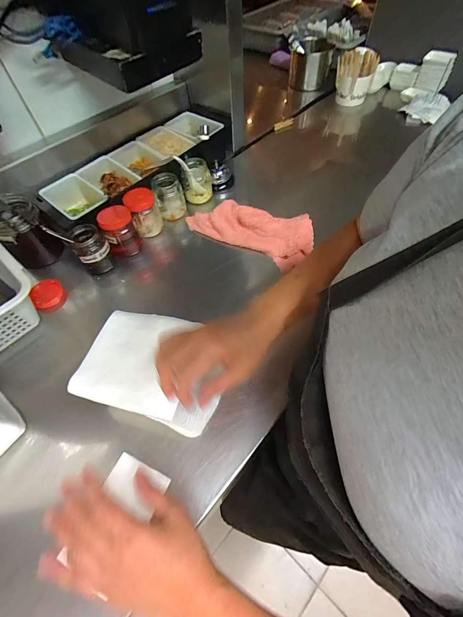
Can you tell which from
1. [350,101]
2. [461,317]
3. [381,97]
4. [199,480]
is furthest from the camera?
[381,97]

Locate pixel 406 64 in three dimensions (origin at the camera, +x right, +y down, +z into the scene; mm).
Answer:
(566, -788, 930)

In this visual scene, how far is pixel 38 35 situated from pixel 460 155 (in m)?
0.664

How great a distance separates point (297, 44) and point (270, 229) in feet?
2.486

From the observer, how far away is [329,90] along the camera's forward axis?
3.283 feet

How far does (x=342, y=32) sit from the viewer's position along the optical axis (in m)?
0.943

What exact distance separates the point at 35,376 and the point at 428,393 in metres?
0.668

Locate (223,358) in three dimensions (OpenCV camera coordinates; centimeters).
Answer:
(-0.8, 5.2, 30.0)

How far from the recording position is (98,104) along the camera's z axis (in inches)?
26.02

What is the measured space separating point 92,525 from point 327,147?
4.043 ft

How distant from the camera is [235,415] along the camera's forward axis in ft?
1.407

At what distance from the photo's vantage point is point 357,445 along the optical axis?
8.17 inches

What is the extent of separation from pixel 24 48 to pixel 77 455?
74.9 cm

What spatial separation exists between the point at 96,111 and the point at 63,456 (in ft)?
2.499

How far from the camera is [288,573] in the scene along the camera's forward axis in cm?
96.8

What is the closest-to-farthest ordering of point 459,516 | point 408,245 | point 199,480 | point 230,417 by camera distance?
point 459,516, point 408,245, point 199,480, point 230,417

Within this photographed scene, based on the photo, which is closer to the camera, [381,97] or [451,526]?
[451,526]

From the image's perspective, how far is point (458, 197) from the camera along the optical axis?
0.197 meters

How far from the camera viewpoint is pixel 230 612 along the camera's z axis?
0.232 m

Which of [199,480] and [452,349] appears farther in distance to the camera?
[199,480]

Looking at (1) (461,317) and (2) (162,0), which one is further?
(2) (162,0)

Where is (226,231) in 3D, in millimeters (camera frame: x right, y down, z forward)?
(-11, -169, 635)

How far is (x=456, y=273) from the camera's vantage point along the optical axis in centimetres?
18.5
